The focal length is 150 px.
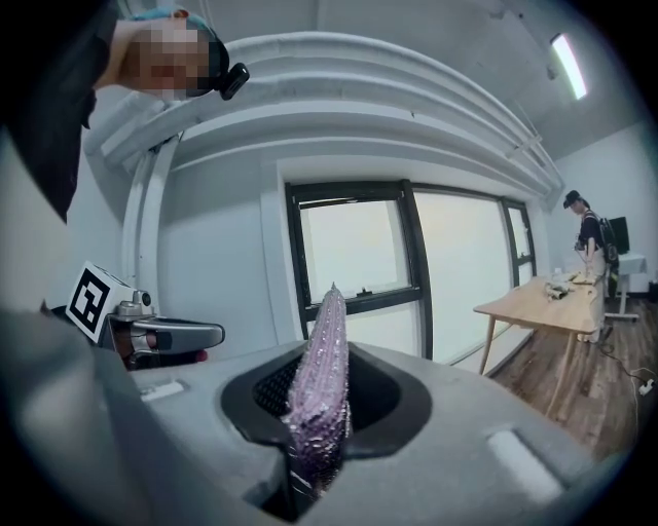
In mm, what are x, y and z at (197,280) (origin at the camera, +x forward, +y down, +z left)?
(649, 88, 680)

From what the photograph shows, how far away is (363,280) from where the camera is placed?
1123 mm

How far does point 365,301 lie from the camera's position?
1036 millimetres

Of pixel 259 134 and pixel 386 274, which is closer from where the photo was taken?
pixel 259 134

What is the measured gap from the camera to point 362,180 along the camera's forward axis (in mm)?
1075

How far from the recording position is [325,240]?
1100mm

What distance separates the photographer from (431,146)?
0.875 meters

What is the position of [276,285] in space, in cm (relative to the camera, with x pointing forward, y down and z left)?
(69.0, 9.8, 25.3)

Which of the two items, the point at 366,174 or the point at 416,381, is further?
the point at 366,174

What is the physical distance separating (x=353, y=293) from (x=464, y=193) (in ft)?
5.093

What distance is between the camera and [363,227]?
3.718ft

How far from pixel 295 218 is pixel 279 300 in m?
0.565

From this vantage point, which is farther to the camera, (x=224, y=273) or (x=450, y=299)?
(x=450, y=299)

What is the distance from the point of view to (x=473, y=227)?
126.0 cm

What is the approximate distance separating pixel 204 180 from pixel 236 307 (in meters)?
0.744

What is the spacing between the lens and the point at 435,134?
2.651 feet

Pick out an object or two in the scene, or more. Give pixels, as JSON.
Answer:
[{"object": "glittery purple scrubber", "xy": [321, 380]}]

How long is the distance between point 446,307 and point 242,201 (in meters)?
1.709
